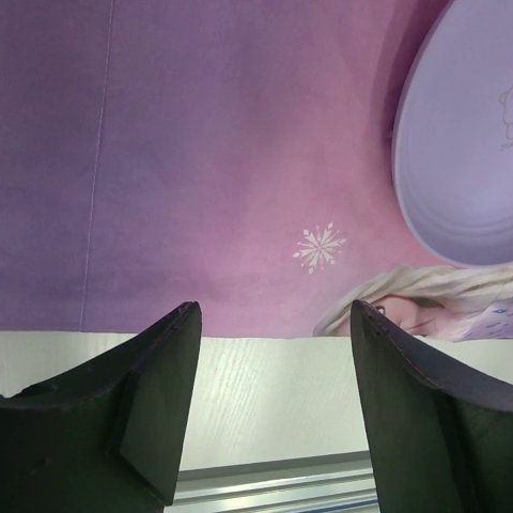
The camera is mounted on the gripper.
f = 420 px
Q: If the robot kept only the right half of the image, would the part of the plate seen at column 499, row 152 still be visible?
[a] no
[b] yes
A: b
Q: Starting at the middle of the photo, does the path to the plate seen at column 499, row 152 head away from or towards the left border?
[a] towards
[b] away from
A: b
